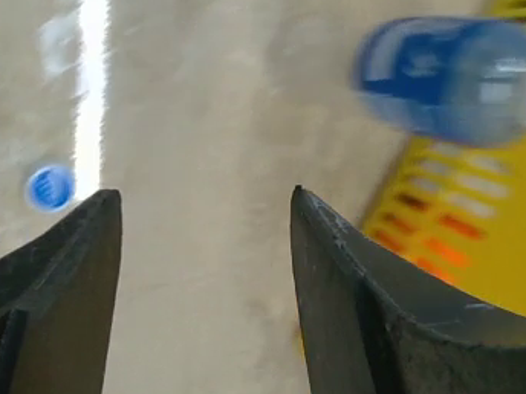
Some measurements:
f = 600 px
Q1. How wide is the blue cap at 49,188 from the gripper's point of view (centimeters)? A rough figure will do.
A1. Approximately 3 centimeters

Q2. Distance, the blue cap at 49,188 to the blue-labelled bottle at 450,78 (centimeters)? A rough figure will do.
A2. Approximately 23 centimeters

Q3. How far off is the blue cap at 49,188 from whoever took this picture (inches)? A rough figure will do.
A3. Approximately 14 inches

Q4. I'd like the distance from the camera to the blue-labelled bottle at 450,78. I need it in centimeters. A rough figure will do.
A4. Approximately 26 centimeters

